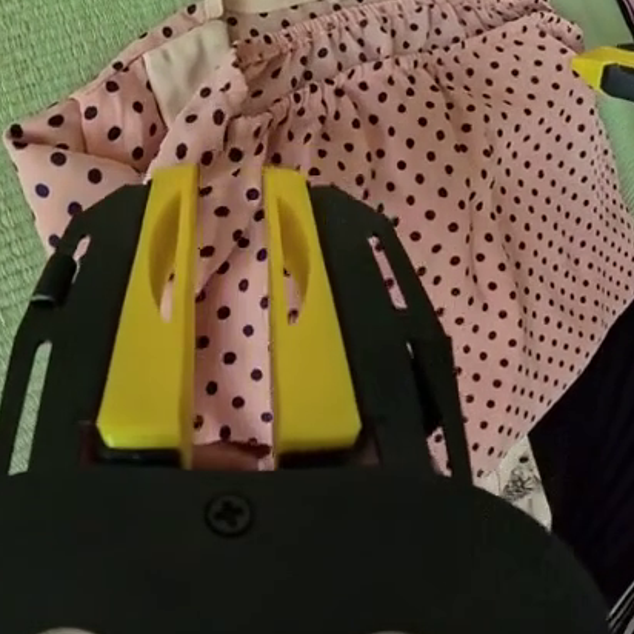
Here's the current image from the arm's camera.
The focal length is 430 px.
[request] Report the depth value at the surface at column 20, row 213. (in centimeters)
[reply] 17.8 cm.
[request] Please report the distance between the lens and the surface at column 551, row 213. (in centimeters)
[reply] 35.2 cm.
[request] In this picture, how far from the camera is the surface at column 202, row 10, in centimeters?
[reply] 19.7 cm.
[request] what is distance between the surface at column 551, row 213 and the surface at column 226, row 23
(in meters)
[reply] 0.308 m.
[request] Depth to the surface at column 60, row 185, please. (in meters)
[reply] 0.163 m.
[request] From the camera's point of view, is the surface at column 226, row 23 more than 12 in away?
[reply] No.
